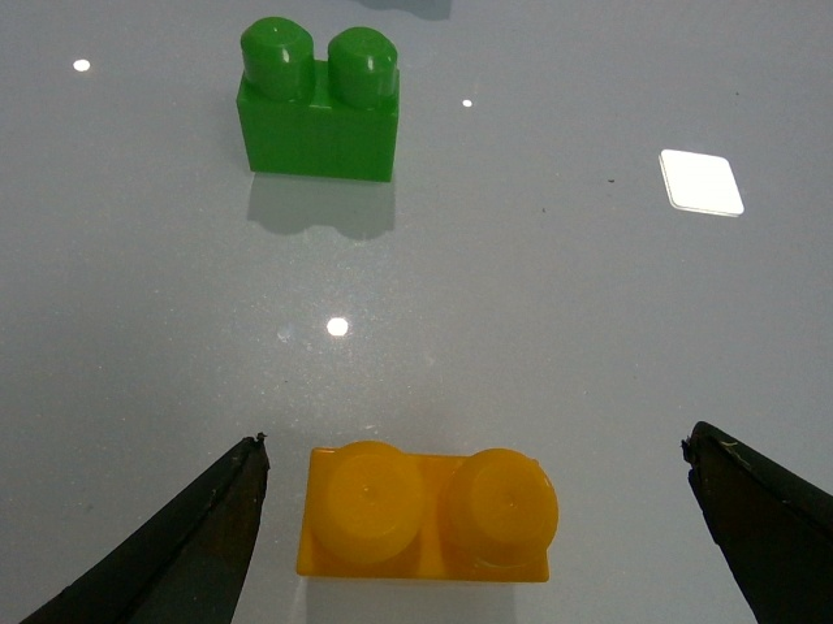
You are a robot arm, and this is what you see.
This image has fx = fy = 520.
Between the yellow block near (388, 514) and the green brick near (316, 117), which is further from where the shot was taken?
The green brick
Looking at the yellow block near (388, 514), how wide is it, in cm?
~2.8 cm
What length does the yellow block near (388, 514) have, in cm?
~5.7 cm
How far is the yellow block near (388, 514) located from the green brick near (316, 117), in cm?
~15.7 cm
